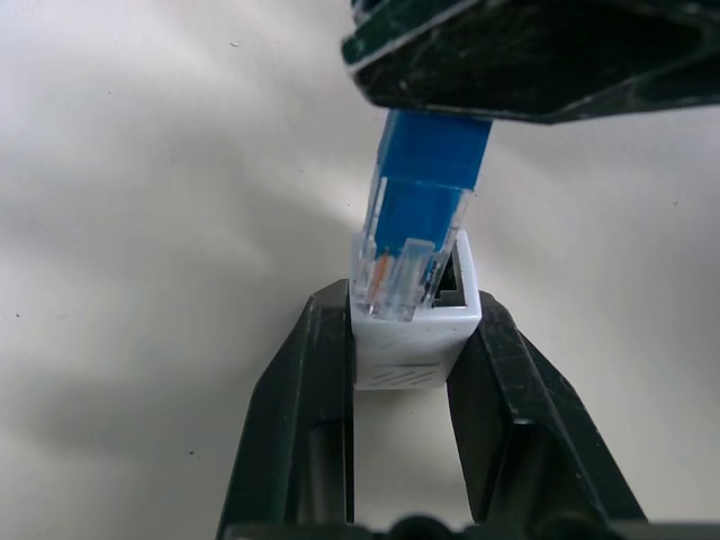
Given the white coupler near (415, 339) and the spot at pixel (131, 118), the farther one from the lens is the spot at pixel (131, 118).
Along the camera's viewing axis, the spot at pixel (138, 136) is 10.9 cm out.
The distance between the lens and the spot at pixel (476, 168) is 6.1 cm.
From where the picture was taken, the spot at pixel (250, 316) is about 10.2 cm away.
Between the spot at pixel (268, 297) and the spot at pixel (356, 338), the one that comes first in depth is the spot at pixel (356, 338).
